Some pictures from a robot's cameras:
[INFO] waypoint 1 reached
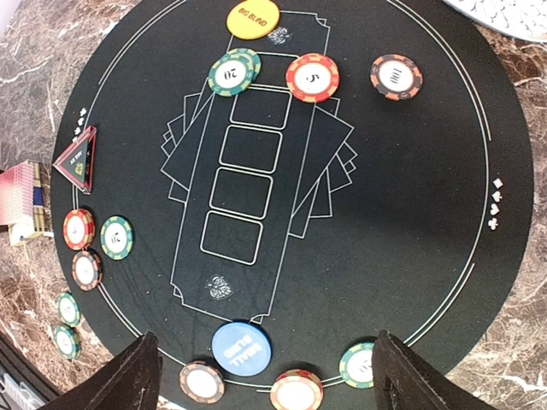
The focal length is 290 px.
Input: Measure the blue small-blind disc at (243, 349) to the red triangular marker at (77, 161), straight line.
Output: Approximately 243 millimeters.
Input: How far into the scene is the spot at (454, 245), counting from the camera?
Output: It's roughly 188 millimeters from the lens.
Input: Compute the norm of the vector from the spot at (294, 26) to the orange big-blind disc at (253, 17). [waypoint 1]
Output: Roughly 40 millimeters in a straight line.
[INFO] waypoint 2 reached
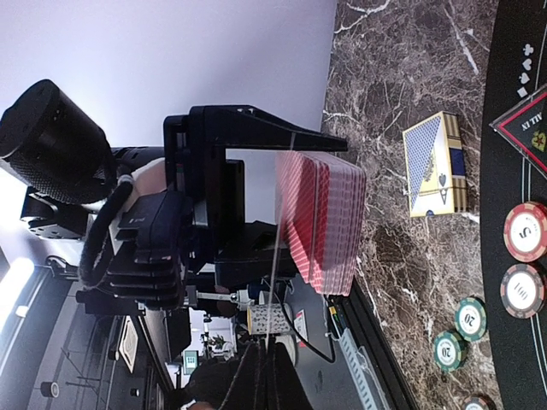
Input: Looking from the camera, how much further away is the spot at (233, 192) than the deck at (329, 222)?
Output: Approximately 80 millimeters.
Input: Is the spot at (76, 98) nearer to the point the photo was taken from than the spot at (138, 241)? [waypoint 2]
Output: no
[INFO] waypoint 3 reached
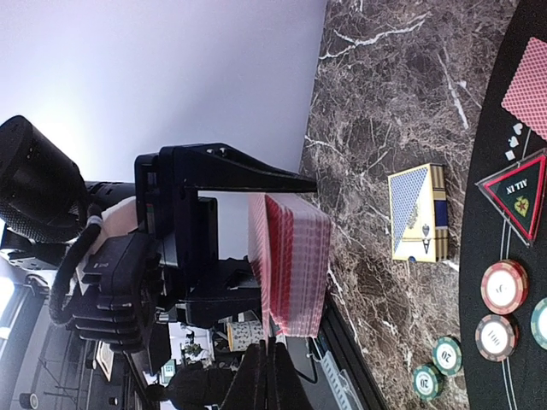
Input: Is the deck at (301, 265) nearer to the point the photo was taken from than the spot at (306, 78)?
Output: yes
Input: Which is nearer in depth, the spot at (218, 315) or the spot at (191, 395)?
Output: Closer: the spot at (218, 315)
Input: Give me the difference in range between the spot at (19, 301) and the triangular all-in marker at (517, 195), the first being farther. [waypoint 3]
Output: 408 millimeters more distance.
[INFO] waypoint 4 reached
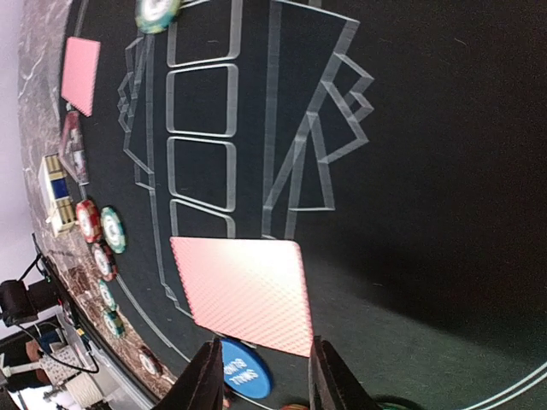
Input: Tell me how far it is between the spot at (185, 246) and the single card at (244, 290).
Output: My estimate is 46 millimeters.
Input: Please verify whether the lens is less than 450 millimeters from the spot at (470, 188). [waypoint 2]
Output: yes
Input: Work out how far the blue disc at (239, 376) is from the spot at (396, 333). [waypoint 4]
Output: That's roughly 111 millimeters.
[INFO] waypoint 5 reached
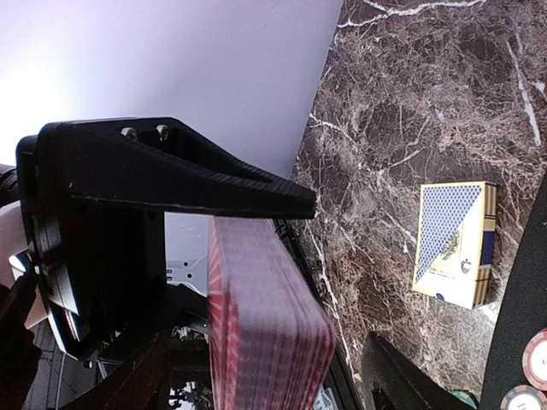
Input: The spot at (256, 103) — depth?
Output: About 502 millimeters from the camera.
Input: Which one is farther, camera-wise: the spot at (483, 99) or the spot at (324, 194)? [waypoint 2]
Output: The spot at (483, 99), it's more distant.
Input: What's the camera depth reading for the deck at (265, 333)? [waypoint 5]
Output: Estimated at 42 millimeters.
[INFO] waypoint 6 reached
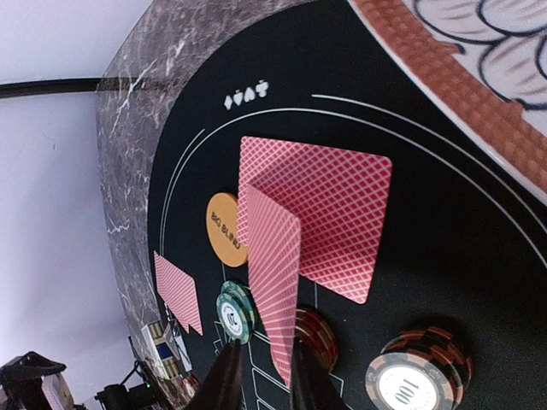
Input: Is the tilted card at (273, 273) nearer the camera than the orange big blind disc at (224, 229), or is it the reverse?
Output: The tilted card.
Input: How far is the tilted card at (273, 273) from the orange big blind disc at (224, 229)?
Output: Somewhere around 57 millimeters.
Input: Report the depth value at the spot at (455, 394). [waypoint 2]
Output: That's 196 millimeters.
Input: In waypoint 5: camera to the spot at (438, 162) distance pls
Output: Roughly 225 millimeters.
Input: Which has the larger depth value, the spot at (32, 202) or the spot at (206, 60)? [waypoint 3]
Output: It would be the spot at (206, 60).
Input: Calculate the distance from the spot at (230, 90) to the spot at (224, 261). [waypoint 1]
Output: Around 139 millimeters.
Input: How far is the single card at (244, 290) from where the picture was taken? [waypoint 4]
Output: About 147 millimeters from the camera.
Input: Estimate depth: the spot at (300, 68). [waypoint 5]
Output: Around 474 millimeters.
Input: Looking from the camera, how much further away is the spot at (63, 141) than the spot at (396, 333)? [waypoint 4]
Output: I'd say 137 millimeters.
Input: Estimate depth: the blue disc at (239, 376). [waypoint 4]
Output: It's 167 millimeters away.
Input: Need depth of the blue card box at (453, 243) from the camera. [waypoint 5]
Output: About 184 millimeters.
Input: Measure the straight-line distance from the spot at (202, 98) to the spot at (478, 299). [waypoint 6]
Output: That's roughly 196 millimeters.
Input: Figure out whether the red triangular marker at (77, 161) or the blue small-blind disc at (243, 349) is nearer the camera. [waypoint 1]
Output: It's the blue small-blind disc.
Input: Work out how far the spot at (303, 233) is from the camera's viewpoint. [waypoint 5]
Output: Somewhere near 487 millimeters.
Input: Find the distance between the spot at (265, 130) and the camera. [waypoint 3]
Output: About 599 millimeters.
